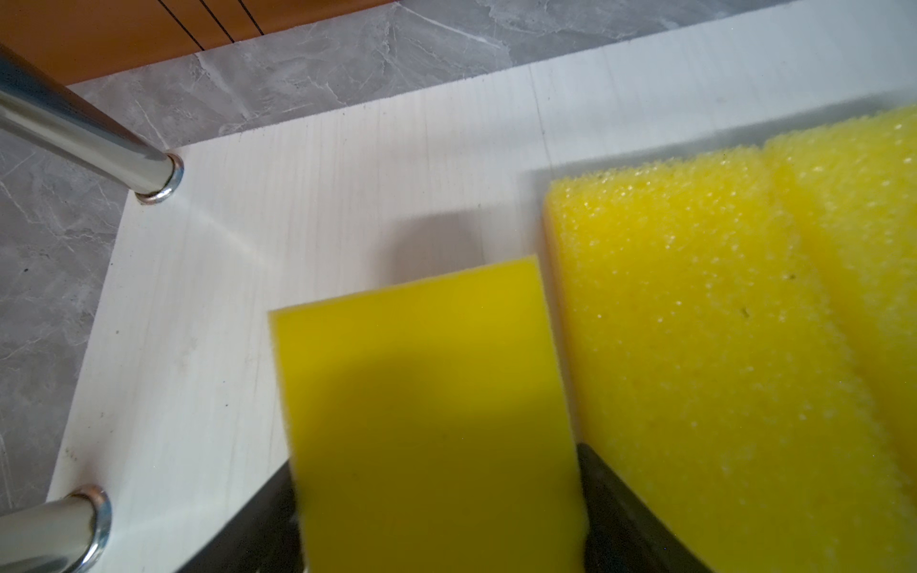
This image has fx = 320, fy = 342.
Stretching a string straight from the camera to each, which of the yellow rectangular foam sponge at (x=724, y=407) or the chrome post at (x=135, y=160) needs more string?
the chrome post

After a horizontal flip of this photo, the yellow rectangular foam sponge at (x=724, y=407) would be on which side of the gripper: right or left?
left

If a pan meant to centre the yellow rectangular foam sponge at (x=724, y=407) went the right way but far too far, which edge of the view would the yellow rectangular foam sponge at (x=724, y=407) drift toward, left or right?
left

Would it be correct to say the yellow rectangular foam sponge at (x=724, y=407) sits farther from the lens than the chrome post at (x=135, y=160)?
no

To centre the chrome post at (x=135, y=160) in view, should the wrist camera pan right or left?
left

